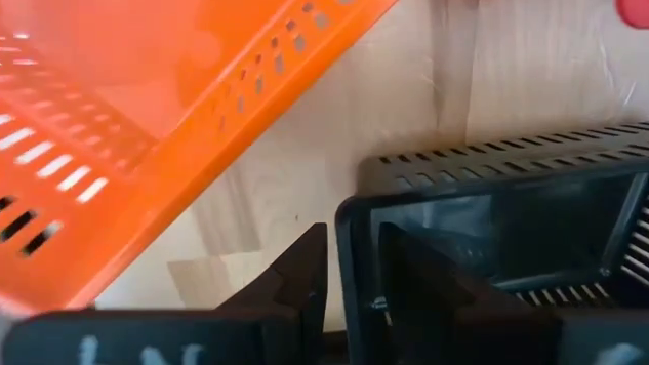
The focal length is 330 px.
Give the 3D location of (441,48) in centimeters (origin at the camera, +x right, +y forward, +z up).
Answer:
(4.2, 12.0, 4.9)

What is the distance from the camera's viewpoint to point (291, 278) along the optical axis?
0.068m

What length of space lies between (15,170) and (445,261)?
12.7 cm

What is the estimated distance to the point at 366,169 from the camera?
0.448ft

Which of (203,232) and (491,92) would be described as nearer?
(491,92)

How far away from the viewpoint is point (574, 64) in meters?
0.126

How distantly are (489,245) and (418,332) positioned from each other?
0.098 m

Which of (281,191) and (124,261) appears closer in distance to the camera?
(124,261)

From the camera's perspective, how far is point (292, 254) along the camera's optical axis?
3.13 inches

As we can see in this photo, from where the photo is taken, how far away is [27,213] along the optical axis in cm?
9.8

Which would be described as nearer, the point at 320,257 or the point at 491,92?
the point at 320,257

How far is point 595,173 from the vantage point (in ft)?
0.339

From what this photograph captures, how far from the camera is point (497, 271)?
16.2 cm

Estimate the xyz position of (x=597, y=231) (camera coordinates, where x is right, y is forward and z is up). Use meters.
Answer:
(0.130, 0.157, -0.023)

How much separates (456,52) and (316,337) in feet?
0.352

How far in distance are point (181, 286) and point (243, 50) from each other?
0.117 meters

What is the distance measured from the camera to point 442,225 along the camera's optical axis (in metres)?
0.148

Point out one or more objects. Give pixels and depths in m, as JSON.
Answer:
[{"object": "orange basket", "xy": [151, 111], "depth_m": 0.123}, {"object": "black basket", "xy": [510, 212], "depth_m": 0.149}]
